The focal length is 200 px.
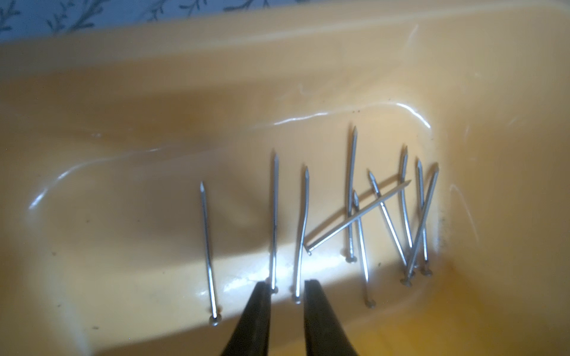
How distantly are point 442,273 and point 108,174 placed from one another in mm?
200

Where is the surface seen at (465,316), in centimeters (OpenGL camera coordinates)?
(10.6, -7.6, -11.7)

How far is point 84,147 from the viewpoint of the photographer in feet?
0.29

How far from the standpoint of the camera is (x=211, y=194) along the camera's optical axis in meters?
0.10

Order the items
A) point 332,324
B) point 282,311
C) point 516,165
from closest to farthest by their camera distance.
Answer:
point 332,324, point 516,165, point 282,311

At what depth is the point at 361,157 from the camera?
11.4 centimetres

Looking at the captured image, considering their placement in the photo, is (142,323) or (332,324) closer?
(332,324)

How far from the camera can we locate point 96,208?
3.69 inches

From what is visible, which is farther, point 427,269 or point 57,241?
point 427,269

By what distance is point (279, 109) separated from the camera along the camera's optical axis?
0.327 feet

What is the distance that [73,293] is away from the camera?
0.321ft

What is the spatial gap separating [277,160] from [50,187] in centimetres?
10.2

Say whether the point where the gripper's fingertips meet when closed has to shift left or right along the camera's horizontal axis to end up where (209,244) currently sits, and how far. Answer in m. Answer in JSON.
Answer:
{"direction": "left", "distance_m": 0.040}

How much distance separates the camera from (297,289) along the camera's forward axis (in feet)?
0.40

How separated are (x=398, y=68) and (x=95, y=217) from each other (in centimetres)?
15.7

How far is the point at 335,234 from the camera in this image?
0.390ft

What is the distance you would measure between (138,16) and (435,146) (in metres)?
0.17

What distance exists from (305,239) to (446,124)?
0.328 ft

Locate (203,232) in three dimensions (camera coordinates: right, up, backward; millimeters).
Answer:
(-43, -27, -105)

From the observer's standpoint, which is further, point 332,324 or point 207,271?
point 207,271

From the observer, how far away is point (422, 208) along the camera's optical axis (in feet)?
0.42

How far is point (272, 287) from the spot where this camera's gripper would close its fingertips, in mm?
25

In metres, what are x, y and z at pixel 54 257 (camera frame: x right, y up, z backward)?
(-0.107, -0.035, -0.093)

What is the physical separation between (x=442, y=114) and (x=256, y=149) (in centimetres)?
10.4

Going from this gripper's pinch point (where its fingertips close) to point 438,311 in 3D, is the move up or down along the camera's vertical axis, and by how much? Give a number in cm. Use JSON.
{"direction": "down", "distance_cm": 3.0}

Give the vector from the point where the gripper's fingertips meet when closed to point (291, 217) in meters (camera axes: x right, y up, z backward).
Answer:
(0.003, 0.030, -0.017)

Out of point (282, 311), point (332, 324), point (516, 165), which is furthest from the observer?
point (282, 311)
